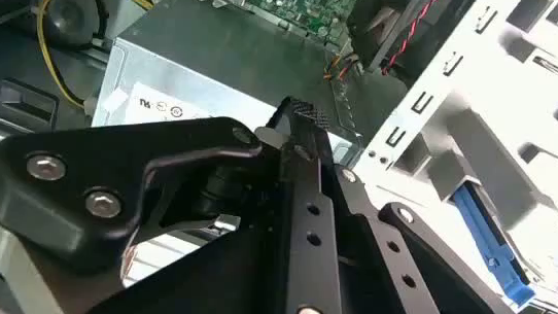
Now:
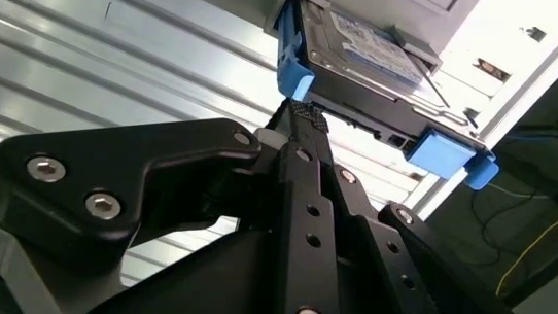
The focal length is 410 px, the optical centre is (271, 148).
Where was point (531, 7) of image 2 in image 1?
out of view
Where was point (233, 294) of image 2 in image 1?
on the gripper
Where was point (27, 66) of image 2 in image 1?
hidden
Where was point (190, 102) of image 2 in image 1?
hidden
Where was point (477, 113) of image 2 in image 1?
out of view
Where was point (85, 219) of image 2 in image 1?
on the gripper
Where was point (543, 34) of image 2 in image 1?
out of view
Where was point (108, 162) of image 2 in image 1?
on the gripper
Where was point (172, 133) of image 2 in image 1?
on the gripper
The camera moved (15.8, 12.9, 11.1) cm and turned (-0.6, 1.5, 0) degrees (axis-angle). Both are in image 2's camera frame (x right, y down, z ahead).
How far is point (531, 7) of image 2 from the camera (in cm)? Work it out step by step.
Same point in image 1: out of view, so can't triangulate
Depth by eye ≈ 31.4 cm
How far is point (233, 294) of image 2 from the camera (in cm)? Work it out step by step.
Same point in image 1: it moves with the camera, so can't triangulate
Depth by eye ≈ 7.2 cm
